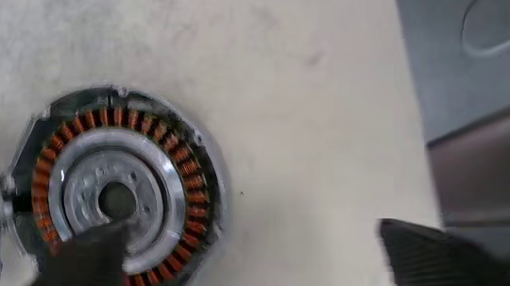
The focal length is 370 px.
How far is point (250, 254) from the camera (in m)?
0.162
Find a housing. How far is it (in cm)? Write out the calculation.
Location: (119, 197)
Endpoints: (25, 134), (214, 247)
Apparent size = sqrt((214 - 25)^2 + (247 - 134)^2) = 220 px
Physical size ≈ 9.3 cm
Distance = focal length * physical size / apparent size = 370 * 9.3 / 220 = 15.6 cm
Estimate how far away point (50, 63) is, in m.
0.166
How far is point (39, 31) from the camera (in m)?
0.164
